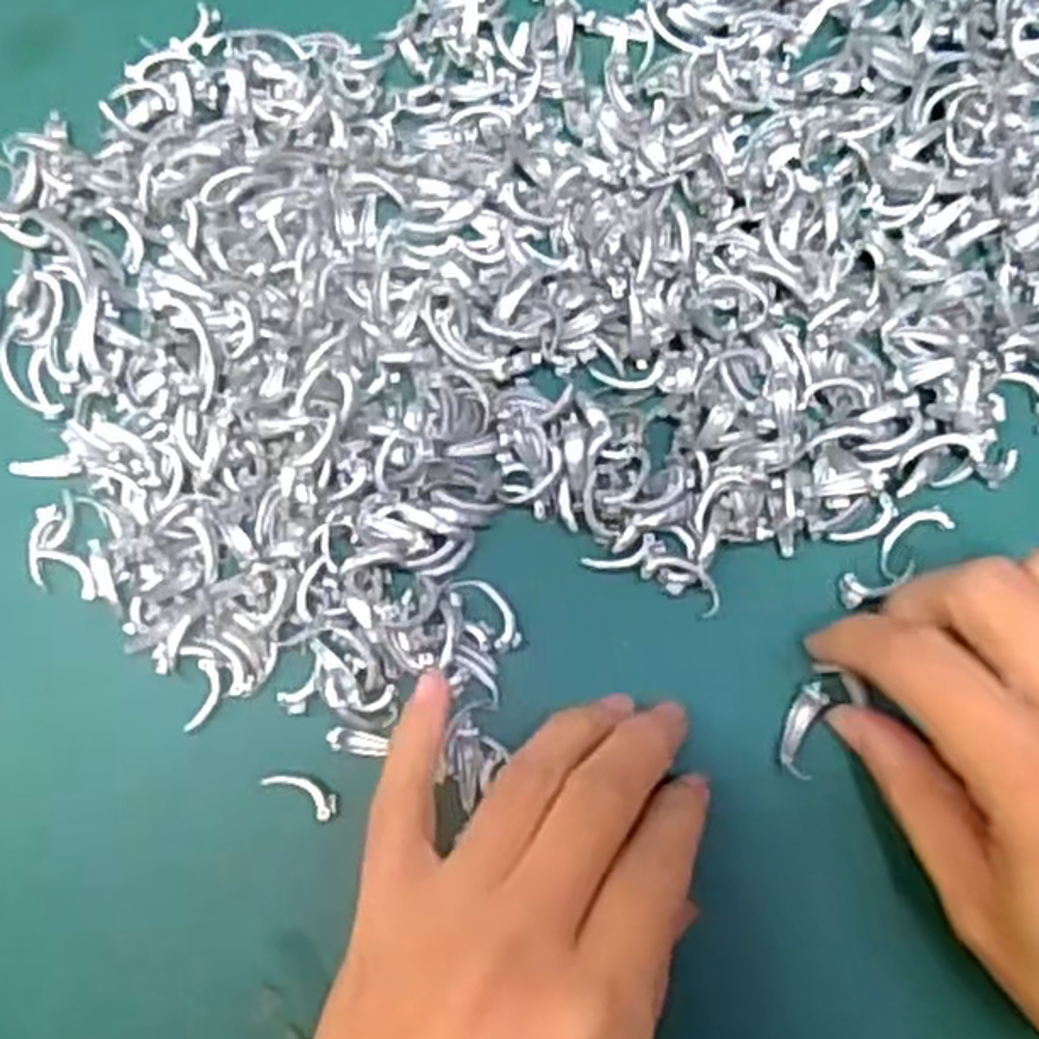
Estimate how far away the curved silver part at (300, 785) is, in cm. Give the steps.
Edges: (268, 776), (336, 817)
Actual size ~ 2.0 cm
Size in pixels = sqrt((336 - 268)**2 + (817 - 776)**2) = 79 px
Focal length ~ 1150 px
Distance = focal length * actual size / size in pixels = 1150 * 2.0 / 79 = 29.1 cm
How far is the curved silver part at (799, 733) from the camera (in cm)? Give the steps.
Edges: (818, 677), (786, 772)
Actual size ~ 2.5 cm
Size in pixels = sqrt((818 - 786)**2 + (772 - 677)**2) = 100 px
Distance = focal length * actual size / size in pixels = 1150 * 2.5 / 100 = 28.8 cm
